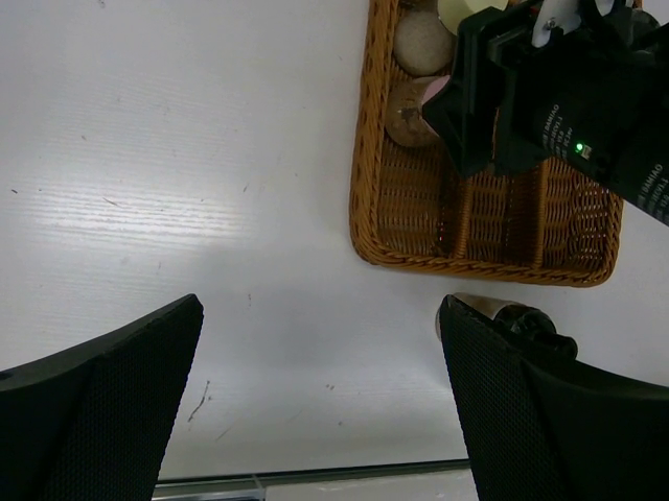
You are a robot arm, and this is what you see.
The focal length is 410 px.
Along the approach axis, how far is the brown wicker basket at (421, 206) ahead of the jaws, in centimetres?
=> Estimated 23 centimetres.
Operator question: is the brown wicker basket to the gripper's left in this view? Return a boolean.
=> false
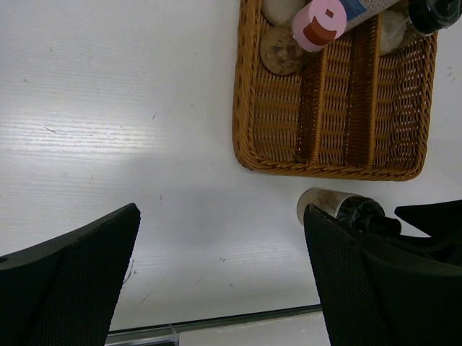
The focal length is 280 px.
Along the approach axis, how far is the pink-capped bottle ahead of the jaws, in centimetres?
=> Estimated 23 centimetres.
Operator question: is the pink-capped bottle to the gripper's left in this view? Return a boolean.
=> false
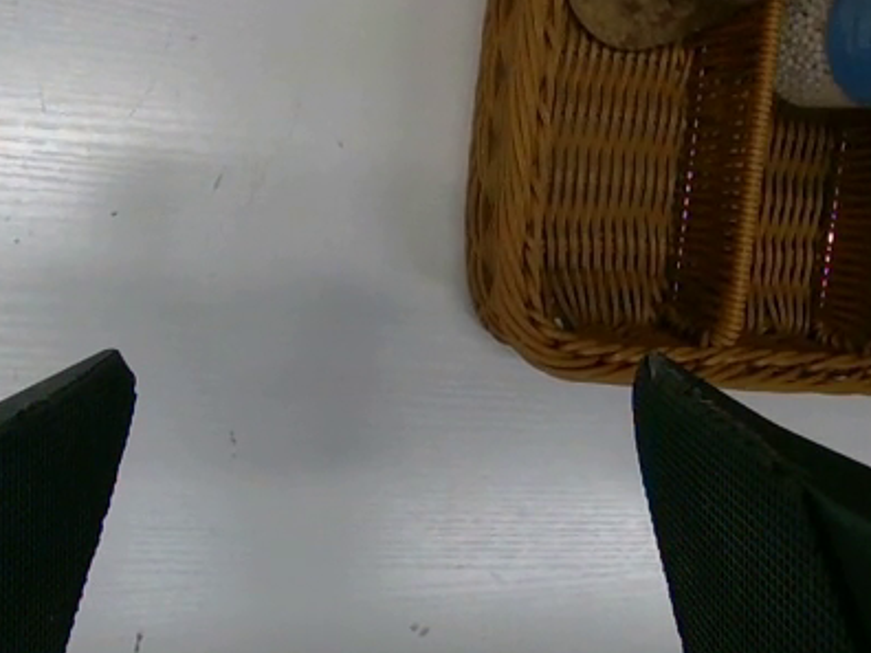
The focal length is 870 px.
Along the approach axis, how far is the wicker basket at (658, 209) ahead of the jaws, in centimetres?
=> Estimated 19 centimetres.
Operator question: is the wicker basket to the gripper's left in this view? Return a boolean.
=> false
